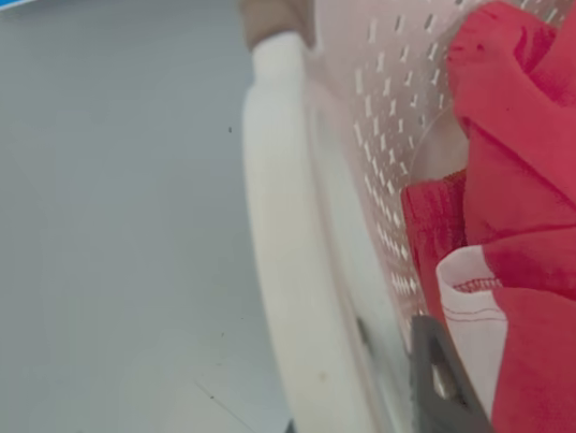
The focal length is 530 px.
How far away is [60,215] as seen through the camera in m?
0.245

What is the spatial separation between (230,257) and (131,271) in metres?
0.043

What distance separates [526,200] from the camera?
0.456ft

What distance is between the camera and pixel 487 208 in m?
0.146

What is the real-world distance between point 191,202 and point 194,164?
0.016 m

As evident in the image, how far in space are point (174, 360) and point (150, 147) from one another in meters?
0.091

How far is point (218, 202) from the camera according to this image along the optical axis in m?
0.233

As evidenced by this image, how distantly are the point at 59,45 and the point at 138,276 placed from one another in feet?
0.343

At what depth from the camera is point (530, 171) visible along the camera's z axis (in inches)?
5.47

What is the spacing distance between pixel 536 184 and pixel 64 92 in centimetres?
20.2

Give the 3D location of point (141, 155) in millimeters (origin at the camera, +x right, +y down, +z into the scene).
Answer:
(-61, -25, 244)

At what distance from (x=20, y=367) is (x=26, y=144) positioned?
0.309 ft

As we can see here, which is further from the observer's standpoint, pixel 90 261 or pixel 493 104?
pixel 90 261

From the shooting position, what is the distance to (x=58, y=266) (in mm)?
242

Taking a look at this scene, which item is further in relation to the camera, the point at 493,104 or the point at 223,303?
the point at 223,303

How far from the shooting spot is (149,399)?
229 millimetres

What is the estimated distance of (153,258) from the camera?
0.779 ft

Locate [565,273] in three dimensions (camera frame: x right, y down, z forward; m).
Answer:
(0.071, 0.014, 0.125)

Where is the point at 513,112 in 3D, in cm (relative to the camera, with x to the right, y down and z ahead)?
(6.2, -3.0, 14.2)

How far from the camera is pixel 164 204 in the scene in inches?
9.42
